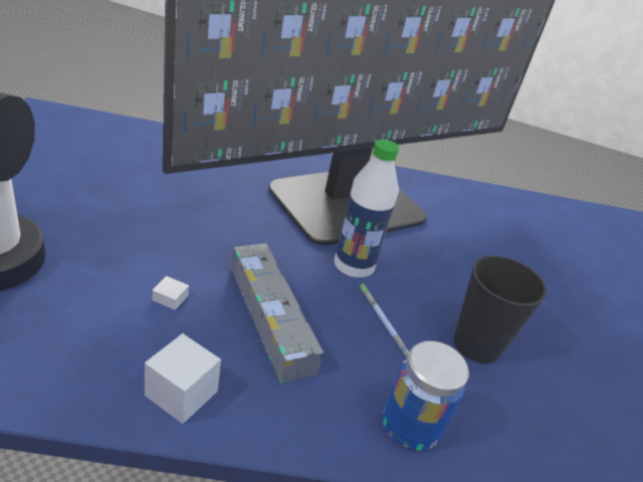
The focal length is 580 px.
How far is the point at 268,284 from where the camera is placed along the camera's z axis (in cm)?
68.5

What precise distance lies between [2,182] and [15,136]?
5.7cm

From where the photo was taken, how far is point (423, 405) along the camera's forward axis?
53.7cm

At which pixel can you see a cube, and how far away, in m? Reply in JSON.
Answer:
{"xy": [182, 378], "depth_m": 0.541}

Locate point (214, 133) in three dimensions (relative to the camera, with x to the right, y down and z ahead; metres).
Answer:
(-0.133, -0.134, 0.714)

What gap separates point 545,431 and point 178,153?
53.1 centimetres

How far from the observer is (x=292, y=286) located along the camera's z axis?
0.747 m

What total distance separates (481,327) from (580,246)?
0.391 m

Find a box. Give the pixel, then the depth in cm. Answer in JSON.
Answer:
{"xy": [276, 313], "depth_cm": 64.8}

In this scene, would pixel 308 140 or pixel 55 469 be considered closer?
pixel 308 140

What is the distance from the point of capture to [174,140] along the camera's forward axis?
27.21 inches

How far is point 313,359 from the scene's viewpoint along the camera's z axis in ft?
2.024

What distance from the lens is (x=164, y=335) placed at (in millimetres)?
643

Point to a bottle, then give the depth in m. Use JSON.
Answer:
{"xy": [369, 212], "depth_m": 0.722}

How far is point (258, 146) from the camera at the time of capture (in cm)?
76.1

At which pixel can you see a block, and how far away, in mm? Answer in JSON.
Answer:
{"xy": [170, 292], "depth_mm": 675}

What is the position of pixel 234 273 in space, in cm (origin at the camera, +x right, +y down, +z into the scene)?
(-11.1, 4.2, 73.9)

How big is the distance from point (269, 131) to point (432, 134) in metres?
0.298

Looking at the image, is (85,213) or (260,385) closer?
(260,385)

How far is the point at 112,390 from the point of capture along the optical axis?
57.6 cm

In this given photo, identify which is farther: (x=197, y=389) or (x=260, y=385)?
(x=260, y=385)
